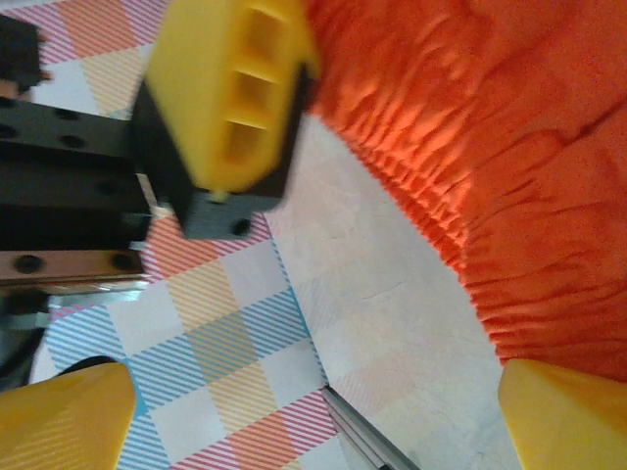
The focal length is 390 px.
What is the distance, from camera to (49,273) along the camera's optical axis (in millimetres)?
87

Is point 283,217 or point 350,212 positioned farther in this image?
point 283,217

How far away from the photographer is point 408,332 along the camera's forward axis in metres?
0.25

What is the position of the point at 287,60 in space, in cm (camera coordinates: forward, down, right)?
(8.5, -3.9, -0.5)

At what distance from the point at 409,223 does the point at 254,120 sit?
13.4 centimetres

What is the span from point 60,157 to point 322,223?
235mm

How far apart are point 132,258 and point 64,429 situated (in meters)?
0.04

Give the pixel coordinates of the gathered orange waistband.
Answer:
[490,127]

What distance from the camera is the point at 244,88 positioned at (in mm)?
84

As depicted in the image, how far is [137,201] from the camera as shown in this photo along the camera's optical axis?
109 mm

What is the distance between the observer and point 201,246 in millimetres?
595

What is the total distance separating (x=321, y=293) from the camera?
1.336 feet

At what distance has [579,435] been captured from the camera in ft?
0.22

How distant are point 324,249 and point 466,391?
172mm

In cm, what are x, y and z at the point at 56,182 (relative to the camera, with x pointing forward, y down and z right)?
(10.0, -1.4, -6.6)

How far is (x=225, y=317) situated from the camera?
0.60 metres

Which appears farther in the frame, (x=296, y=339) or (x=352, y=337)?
(x=296, y=339)

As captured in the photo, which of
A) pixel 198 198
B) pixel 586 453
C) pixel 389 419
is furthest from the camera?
pixel 389 419
